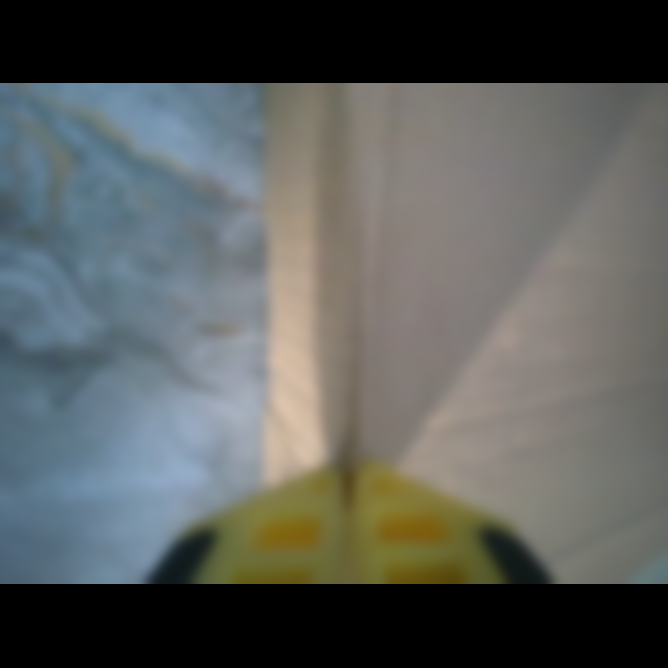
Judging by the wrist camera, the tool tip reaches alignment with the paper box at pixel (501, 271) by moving up.
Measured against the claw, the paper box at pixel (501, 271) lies right.
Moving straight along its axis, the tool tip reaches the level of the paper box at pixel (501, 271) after three inches.
